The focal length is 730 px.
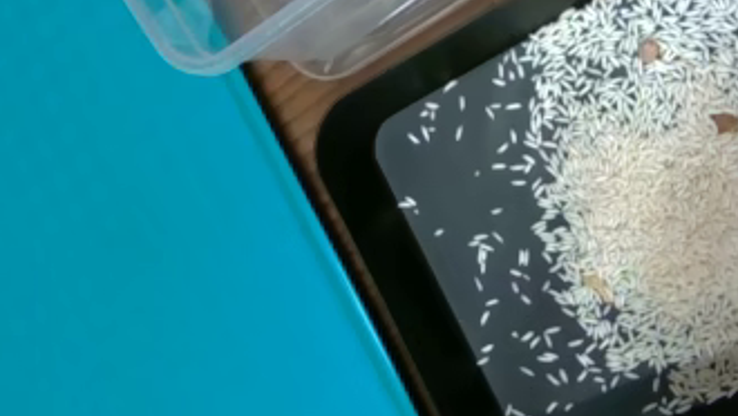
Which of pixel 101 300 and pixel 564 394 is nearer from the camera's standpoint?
pixel 564 394

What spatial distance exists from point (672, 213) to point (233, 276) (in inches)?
7.99

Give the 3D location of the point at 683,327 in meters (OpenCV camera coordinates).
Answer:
(0.127, 0.048, 0.283)

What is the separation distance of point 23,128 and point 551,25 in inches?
10.93

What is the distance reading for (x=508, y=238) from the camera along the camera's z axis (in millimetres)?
306

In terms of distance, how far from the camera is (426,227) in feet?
1.048

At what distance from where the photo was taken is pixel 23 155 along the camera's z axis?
0.396 metres

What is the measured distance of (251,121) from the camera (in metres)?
0.342

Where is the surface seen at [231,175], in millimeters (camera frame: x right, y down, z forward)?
(-65, -15, 351)

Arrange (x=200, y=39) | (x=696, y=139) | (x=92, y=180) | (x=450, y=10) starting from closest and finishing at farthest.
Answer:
(x=200, y=39) → (x=696, y=139) → (x=450, y=10) → (x=92, y=180)

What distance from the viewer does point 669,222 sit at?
11.04 inches

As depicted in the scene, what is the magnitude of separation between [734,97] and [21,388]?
1.287ft

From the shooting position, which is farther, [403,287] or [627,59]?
[403,287]

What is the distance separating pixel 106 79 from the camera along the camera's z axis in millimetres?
371

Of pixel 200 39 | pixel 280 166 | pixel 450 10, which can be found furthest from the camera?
pixel 280 166

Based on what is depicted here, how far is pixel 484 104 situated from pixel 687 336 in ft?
0.413

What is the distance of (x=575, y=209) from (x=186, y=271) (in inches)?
7.57

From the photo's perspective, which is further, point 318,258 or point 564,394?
point 318,258

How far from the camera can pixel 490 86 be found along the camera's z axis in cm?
30.2

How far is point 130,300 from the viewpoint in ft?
1.251

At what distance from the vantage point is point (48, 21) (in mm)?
380

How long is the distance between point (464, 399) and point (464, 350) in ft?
0.073

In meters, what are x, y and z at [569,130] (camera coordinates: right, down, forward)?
(0.082, -0.031, 0.292)
